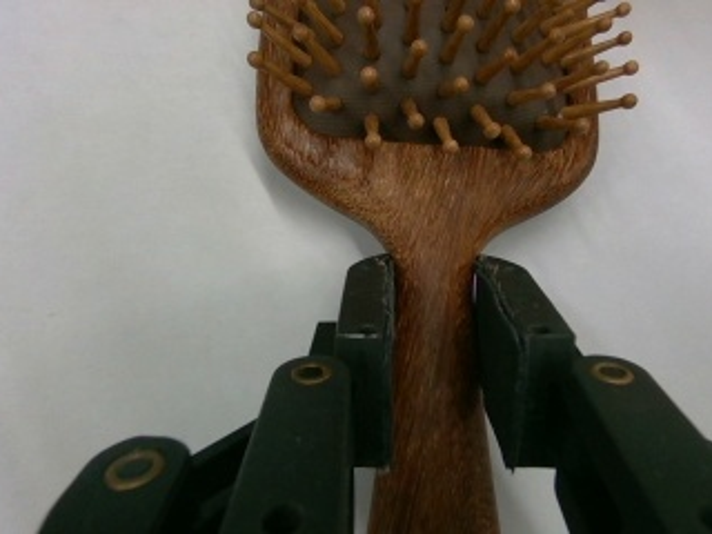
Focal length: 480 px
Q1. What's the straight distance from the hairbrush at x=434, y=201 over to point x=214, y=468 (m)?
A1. Approximately 0.062 m.

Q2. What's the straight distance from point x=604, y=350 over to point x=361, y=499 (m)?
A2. Approximately 0.071 m.

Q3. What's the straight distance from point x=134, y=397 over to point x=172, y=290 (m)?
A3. Approximately 0.025 m.

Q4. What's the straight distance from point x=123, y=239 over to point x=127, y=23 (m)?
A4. Approximately 0.061 m.

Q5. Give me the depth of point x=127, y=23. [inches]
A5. Approximately 5.2 in.

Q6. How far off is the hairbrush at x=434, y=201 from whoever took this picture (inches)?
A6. Approximately 3.8 in.

